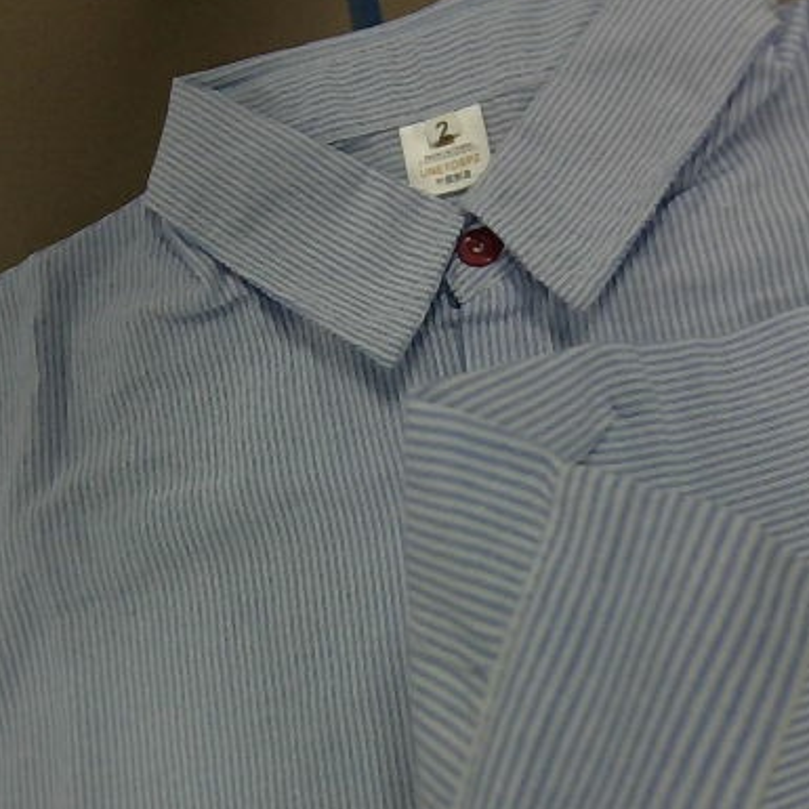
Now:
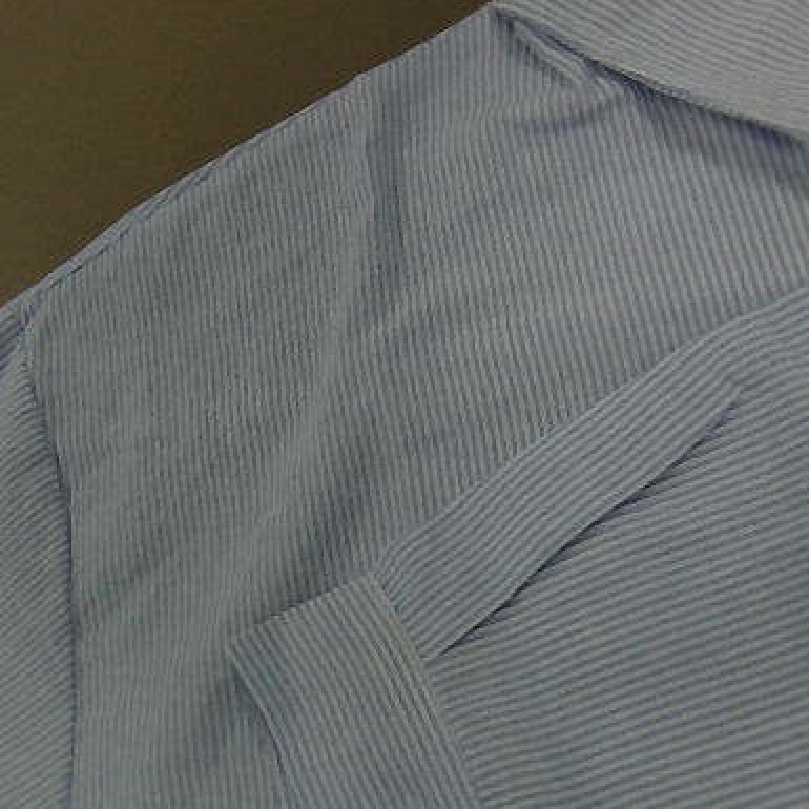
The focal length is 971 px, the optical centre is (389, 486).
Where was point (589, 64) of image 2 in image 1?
[218, 265]
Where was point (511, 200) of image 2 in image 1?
[157, 383]
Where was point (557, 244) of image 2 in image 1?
[194, 426]
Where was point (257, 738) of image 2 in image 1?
out of view
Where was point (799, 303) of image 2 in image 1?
[377, 494]
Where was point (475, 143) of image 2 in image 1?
[128, 329]
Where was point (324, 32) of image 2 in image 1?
[5, 209]
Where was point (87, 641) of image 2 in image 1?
out of view
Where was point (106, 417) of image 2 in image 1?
out of view
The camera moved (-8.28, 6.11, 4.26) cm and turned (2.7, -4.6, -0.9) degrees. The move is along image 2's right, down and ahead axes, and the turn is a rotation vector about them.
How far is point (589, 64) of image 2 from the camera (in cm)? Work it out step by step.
Match in image 1: (218, 265)
Lens distortion: small
Corrected for the turn = (218, 265) rotated by (-2.7, 4.6, 0.9) degrees = (302, 313)
Shift in x = 302 - 589 = -287 px
Pixels from centre = 302 - 389 = -87 px
Depth = (focal length * move right - pixels from centre * move ahead) / shift = (971 * (-8.28) - (-87) * 4.26) / (-287) = (-8039.88 - (-370.62)) / (-287) = -7669.26 / (-287) = 26.7 cm
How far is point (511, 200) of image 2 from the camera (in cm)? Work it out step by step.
Match in image 1: (157, 383)
Lens distortion: small
Corrected for the turn = (157, 383) rotated by (-2.7, 4.6, 0.9) degrees = (240, 427)
Shift in x = 240 - 511 = -271 px
Pixels from centre = 240 - 389 = -149 px
Depth = (focal length * move right - pixels from centre * move ahead) / shift = (971 * (-8.28) - (-149) * 4.26) / (-271) = (-8039.88 - (-634.74)) / (-271) = -7405.14 / (-271) = 27.3 cm
